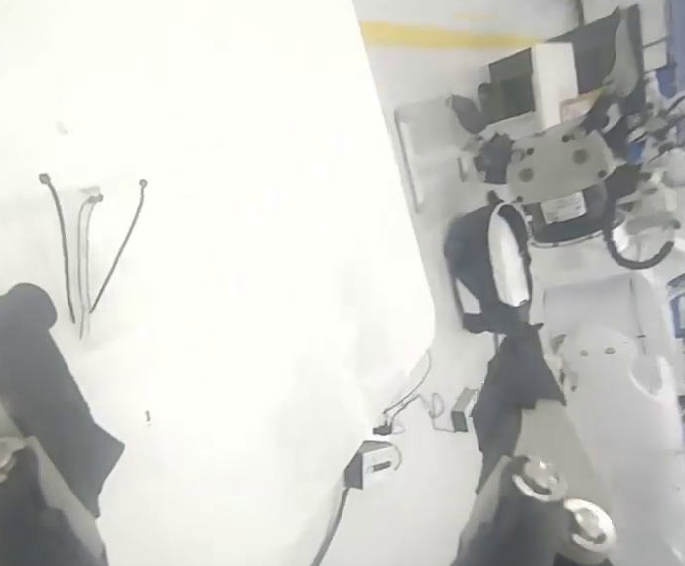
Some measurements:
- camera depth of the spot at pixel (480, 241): 236.4 centimetres.
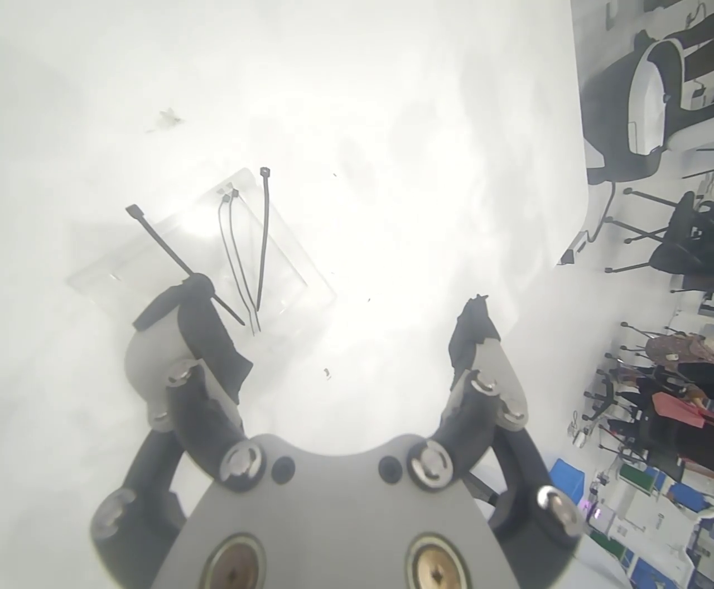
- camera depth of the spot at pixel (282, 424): 21.3 centimetres.
